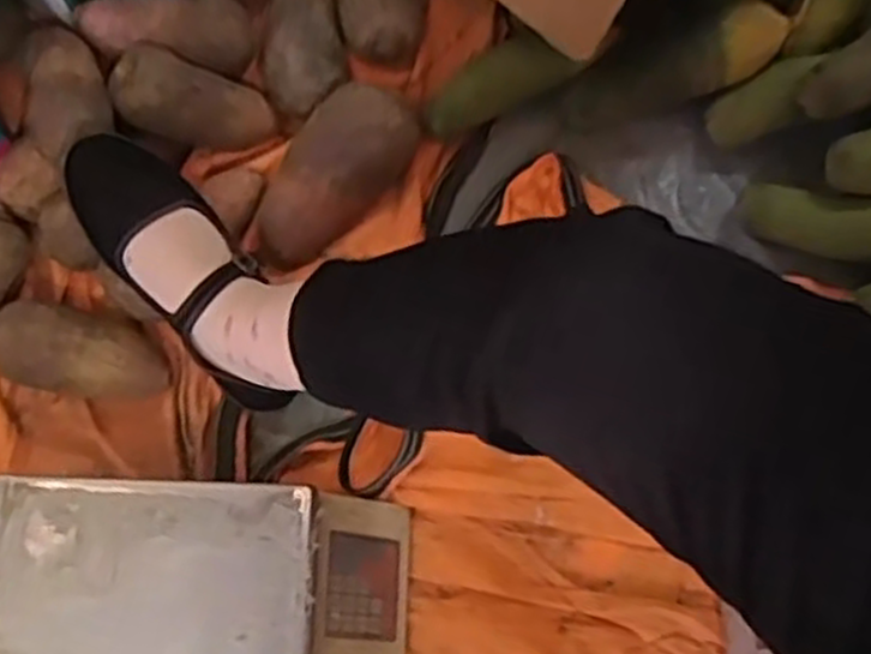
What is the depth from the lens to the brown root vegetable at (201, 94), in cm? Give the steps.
Opposite edges: (115, 64), (277, 134)
True size across the line of sight ≈ 14.6 cm
Apparent size = sqrt((277 - 115)^2 + (134 - 64)^2) = 176 px
Focal length ≈ 960 px
Depth = focal length * true size / apparent size = 960 * 14.6 / 176 = 79.6 cm
